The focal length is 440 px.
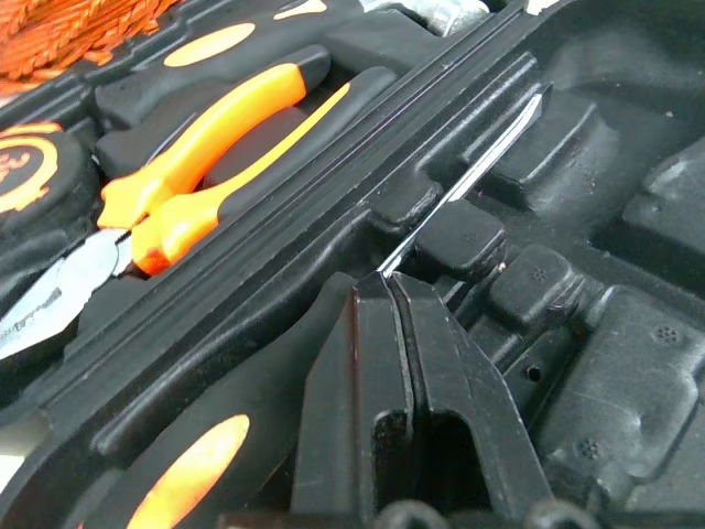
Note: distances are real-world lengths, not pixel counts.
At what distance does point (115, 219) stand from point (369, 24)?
4.56 inches

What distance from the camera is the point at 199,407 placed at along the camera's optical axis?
9.0cm

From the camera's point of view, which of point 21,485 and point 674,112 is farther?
point 674,112

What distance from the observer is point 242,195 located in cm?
12.4

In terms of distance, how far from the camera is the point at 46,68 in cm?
21.7

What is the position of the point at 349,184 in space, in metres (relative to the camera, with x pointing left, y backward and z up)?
(0.000, -0.115, 0.022)

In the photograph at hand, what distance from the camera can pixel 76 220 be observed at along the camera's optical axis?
146 mm

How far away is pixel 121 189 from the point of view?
140 mm

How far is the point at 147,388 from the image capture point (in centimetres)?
9.4

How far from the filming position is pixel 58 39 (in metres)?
0.213

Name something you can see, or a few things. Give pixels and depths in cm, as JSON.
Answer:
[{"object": "orange-handled pliers", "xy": [210, 144], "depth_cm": 14.4}, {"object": "orange-and-black screwdriver handle", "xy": [188, 475], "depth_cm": 8.4}, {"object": "thin metal screwdriver shaft", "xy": [463, 187], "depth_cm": 12.0}, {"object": "tape measure", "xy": [28, 177], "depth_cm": 14.8}, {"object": "open black tool case", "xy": [617, 365], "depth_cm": 8.3}]

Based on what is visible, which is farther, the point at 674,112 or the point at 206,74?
the point at 206,74

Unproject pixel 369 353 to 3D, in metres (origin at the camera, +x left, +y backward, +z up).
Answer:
(-0.003, -0.066, -0.013)

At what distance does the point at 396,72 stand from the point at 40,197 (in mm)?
125

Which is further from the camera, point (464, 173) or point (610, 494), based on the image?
point (464, 173)

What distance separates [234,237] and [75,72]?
0.148m

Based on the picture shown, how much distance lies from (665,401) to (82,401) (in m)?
0.115

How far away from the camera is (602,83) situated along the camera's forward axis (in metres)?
0.143
